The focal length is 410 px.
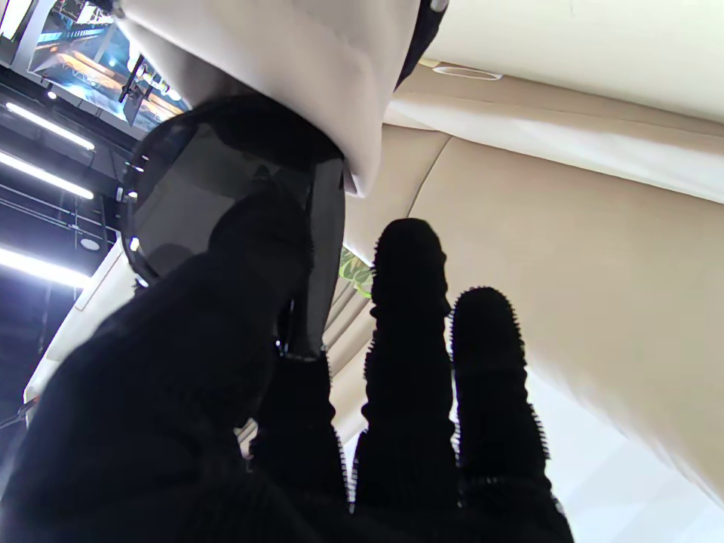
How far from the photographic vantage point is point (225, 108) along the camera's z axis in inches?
4.44

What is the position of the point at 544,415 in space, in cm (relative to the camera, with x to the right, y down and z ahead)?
(16.6, 13.2, 39.1)

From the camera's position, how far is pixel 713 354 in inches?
13.43

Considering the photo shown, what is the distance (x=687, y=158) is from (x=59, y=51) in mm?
4692

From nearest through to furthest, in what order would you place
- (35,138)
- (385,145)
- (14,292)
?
(385,145), (14,292), (35,138)

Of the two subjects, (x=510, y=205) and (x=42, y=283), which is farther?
(x=42, y=283)

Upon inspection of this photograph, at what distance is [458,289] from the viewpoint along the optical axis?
0.483 m

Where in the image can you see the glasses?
[238, 197]

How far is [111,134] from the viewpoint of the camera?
13.623ft

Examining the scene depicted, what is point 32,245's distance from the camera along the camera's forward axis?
3542mm

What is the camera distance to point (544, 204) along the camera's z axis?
0.475 m

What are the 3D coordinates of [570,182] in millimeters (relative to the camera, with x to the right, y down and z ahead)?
(224, -97, 470)

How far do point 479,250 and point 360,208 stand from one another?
0.674 ft

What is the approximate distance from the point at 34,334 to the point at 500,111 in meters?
3.845

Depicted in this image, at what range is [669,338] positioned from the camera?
1.180 feet

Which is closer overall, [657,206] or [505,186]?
[657,206]

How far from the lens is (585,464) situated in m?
0.357

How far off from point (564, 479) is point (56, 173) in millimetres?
5031
